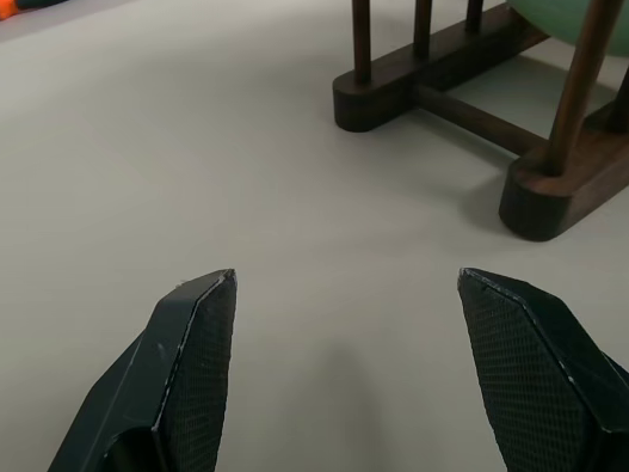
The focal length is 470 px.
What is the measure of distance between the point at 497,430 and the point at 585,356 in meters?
0.027

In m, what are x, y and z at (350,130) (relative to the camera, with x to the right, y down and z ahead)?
(0.016, -0.049, 0.219)

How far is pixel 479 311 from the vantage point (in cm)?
9.4

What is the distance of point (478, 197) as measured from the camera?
17.9cm

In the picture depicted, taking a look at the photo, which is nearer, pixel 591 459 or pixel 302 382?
pixel 591 459

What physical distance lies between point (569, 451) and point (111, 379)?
63mm

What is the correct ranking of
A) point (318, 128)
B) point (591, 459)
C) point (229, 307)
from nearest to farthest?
point (591, 459) → point (229, 307) → point (318, 128)

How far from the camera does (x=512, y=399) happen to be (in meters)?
0.078

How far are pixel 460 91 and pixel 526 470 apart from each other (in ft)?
0.668

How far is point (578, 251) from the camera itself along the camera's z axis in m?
0.158

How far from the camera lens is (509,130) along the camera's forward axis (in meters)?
0.183

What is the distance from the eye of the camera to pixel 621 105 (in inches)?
6.52

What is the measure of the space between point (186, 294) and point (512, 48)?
0.803ft

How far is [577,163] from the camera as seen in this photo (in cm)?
16.0

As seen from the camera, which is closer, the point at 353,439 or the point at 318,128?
the point at 353,439

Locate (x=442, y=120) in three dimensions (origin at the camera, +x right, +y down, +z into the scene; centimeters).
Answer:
(5.9, -5.4, 22.0)

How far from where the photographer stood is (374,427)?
114mm

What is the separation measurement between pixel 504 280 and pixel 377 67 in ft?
0.524

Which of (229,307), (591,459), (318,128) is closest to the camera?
(591,459)

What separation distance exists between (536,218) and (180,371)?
13.2cm

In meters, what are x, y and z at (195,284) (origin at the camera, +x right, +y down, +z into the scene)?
(-0.022, 0.009, 0.087)

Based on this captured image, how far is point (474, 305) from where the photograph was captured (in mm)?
97

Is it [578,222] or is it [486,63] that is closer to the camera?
[578,222]
